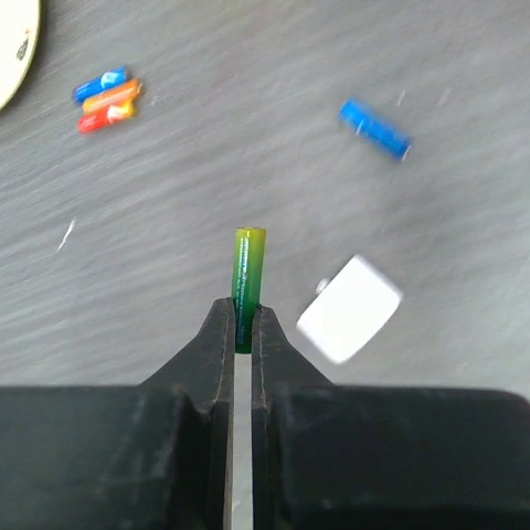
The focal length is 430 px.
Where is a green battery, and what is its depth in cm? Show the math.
Position in the image: (250, 240)
Endpoints: (242, 353), (251, 227)
Size in pixels = sqrt((251 - 242)^2 + (353 - 227)^2) = 126 px
True size: about 4.1 cm
Distance from the camera = focal length * true size / size in pixels = 430 * 4.1 / 126 = 14.0 cm
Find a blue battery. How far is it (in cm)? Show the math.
Position in the image: (358, 115)
Endpoints: (342, 106), (405, 153)
Size in pixels = sqrt((405 - 342)^2 + (153 - 106)^2) = 79 px
True size: about 4.2 cm
Distance from the camera = focal length * true size / size in pixels = 430 * 4.2 / 79 = 22.9 cm
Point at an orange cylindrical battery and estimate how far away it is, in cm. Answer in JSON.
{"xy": [127, 91], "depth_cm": 27.4}
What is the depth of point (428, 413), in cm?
3.3
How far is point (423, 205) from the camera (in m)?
0.224
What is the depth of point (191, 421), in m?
0.050
